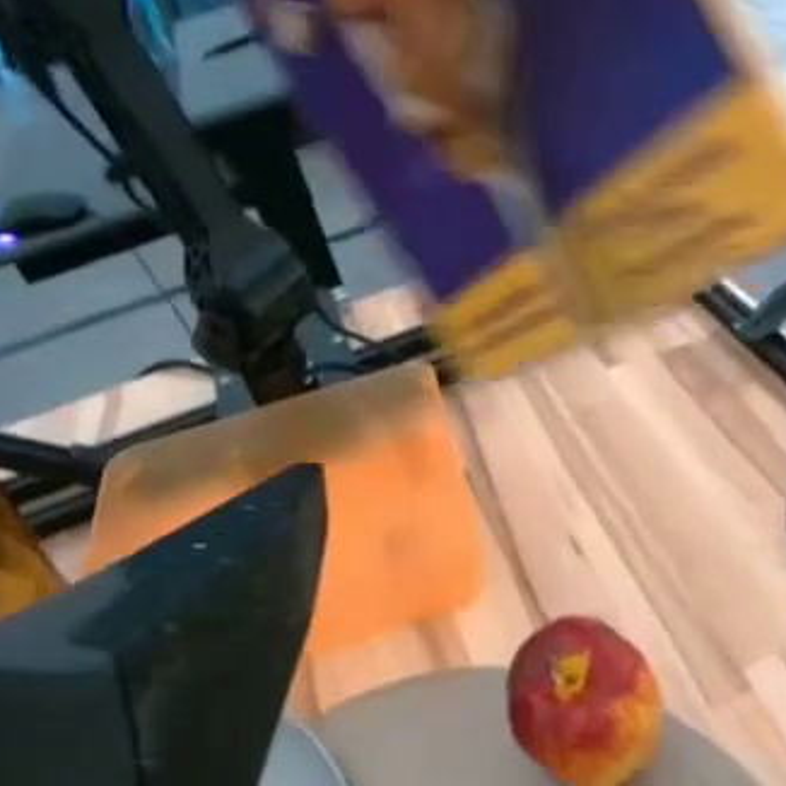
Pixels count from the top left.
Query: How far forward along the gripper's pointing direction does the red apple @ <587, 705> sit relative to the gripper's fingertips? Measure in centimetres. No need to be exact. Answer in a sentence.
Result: The gripper's remaining advance to be level with the red apple @ <587, 705> is 18 cm.
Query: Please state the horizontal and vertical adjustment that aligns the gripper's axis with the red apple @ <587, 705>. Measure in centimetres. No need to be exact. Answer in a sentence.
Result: Move the gripper 3 cm to the right and 22 cm down.
